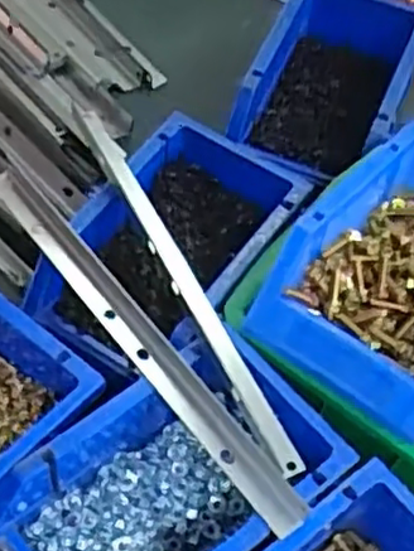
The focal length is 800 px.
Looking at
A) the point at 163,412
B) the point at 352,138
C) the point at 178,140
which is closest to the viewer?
the point at 163,412

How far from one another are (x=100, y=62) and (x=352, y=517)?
0.40 metres

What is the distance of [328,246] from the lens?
0.43 meters

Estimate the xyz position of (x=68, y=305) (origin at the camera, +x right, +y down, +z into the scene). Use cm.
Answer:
(-7.9, 1.8, 45.6)

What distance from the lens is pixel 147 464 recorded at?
1.406 feet

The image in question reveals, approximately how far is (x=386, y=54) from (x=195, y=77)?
0.31 meters

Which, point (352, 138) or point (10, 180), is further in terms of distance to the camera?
point (352, 138)

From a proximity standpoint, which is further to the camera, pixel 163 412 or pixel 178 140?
pixel 178 140

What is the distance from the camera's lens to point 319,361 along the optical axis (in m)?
0.40

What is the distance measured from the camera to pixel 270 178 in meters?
0.50

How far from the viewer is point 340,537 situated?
0.41 metres

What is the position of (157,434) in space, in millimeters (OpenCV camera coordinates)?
(-28, 88, 436)

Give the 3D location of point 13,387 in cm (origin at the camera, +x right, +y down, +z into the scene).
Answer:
(-10.6, 6.2, 43.1)

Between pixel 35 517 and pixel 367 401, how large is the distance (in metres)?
0.18

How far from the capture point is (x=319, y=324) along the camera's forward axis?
0.40 metres

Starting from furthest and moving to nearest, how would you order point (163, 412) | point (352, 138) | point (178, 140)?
point (352, 138), point (178, 140), point (163, 412)

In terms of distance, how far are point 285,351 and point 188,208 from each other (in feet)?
0.44

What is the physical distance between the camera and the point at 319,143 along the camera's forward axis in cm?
58.5

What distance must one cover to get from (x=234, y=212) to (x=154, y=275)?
0.07 metres

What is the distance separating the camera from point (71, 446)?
417 mm

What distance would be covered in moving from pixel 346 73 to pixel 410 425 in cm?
32.0

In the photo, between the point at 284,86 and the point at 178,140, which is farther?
the point at 284,86

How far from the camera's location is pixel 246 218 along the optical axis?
19.67 inches
